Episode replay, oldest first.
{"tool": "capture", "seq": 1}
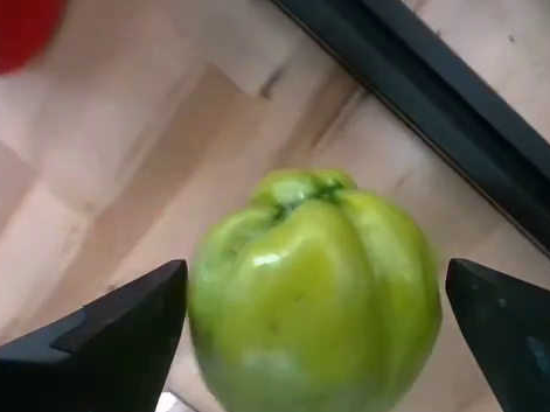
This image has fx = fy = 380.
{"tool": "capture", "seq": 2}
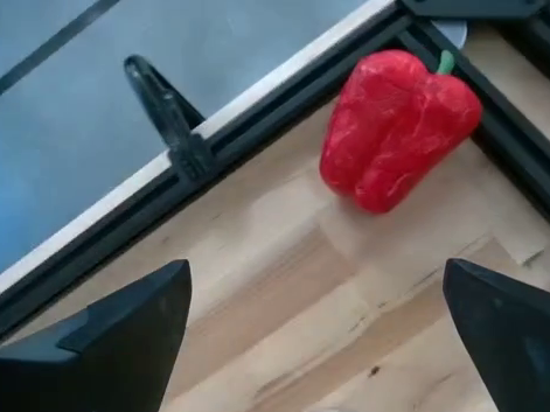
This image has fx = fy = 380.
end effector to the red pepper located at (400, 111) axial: 84 millimeters
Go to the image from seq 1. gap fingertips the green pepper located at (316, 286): 25 millimeters
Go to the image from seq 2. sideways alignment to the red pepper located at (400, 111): right 40 millimeters
